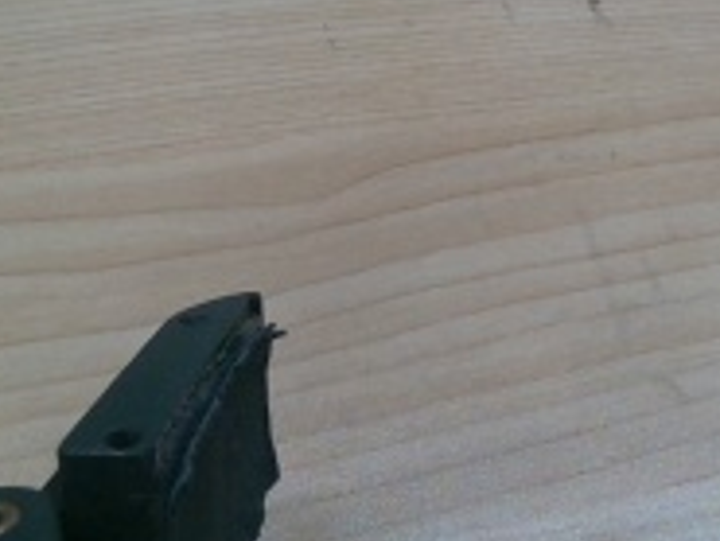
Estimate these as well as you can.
Check whether the distance from the camera to the spot at pixel (593, 274) exceeds 10 in.
1. No 2. Yes
Answer: 1. No
is the camera less than 4 in away from the spot at pixel (504, 535)
1. No 2. Yes
Answer: 1. No
How much further from the lens than the spot at pixel (371, 449) is the spot at pixel (395, 56)?
1. 4.2 in 2. 1.2 in 3. 2.2 in 4. 0.6 in
Answer: 3. 2.2 in
how far away is the spot at pixel (531, 504) from the camera in this shot
1. 1.9 in 2. 3.1 in 3. 5.2 in
Answer: 3. 5.2 in
Find the depth of the spot at pixel (324, 430).
1. 5.6 in 2. 2.9 in 3. 1.6 in 4. 10.5 in
Answer: 1. 5.6 in
i need the depth for the spot at pixel (659, 449)
1. 8.3 in 2. 5.3 in 3. 2.2 in 4. 3.5 in
Answer: 2. 5.3 in
